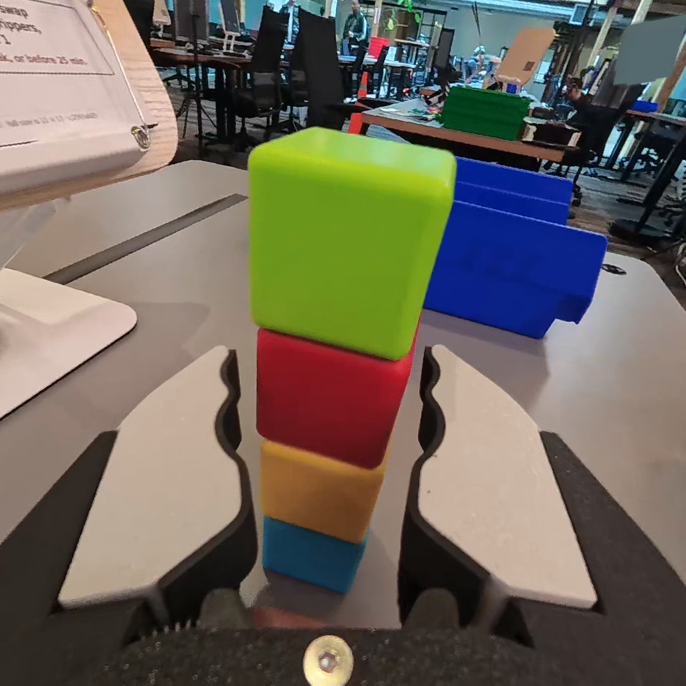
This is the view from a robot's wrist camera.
Question: How much distance separates the camera from the spot at pixel (32, 268) (cm)?
Answer: 36.6

Question: depth from camera for the spot at pixel (666, 571)
Use cm.
Answer: 6.1

Question: Judging by depth only, is the spot at pixel (184, 293) nearer to the viewer than the spot at pixel (159, 52)? Answer yes or no.
Answer: Yes

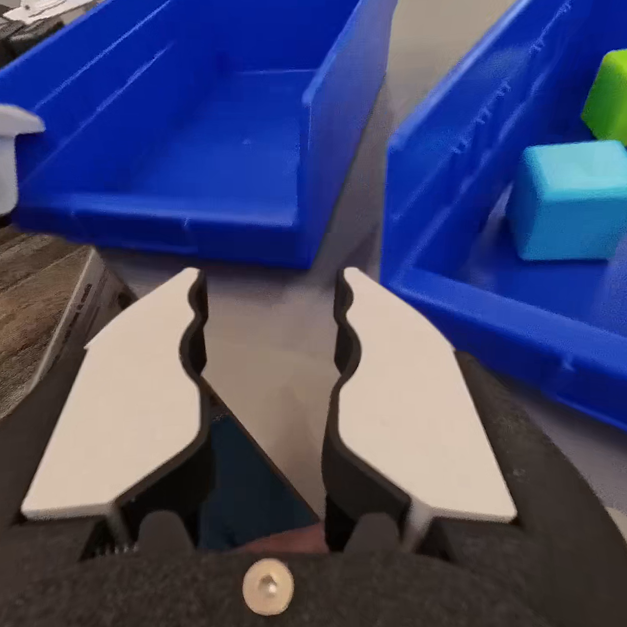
Question: How much distance separates the camera from the spot at pixel (187, 26) (cm)?
Answer: 37.1

Question: depth from camera for the spot at pixel (47, 534)
Use cm.
Answer: 5.5

Question: Judging by depth only, is the spot at pixel (473, 511) nearer to the viewer than the spot at pixel (195, 12)? Answer yes or no.
Answer: Yes

